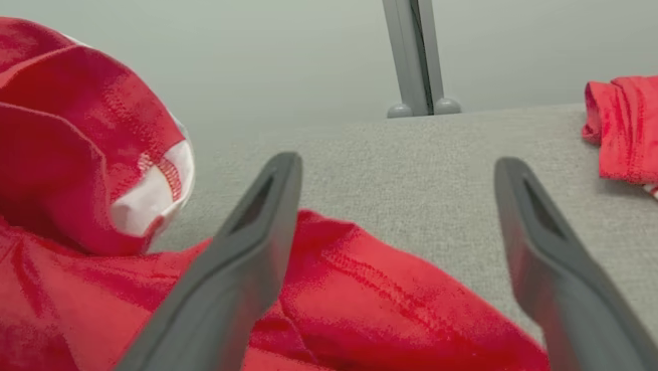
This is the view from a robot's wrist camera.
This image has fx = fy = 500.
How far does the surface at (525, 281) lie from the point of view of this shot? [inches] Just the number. 3
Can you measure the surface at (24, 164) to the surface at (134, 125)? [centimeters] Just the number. 4
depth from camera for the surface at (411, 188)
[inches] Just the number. 13
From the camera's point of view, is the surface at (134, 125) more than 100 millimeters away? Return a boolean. true
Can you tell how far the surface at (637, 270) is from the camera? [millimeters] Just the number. 218
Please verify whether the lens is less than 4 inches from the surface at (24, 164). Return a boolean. false
